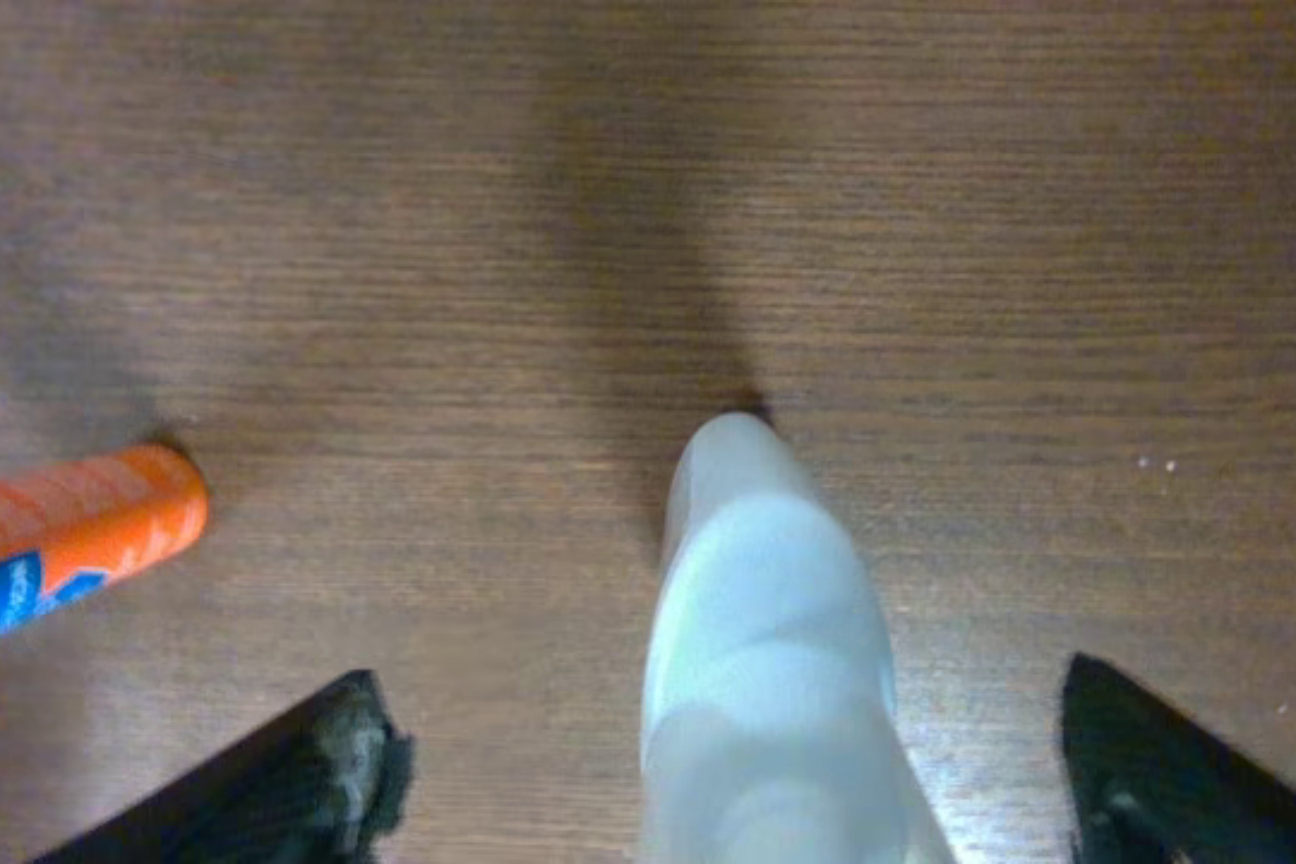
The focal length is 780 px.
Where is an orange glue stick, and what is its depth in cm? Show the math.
Position in the image: (44, 531)
Opposite edges: (22, 473), (78, 597)
Span in the image = sqrt((78 - 22)^2 + (597 - 473)^2) = 136 px
Actual span: about 2.6 cm
Distance = focal length * actual span / span in the image = 780 * 2.6 / 136 = 14.9 cm
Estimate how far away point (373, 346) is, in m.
0.183
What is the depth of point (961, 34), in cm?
17.2
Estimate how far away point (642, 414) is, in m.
0.185
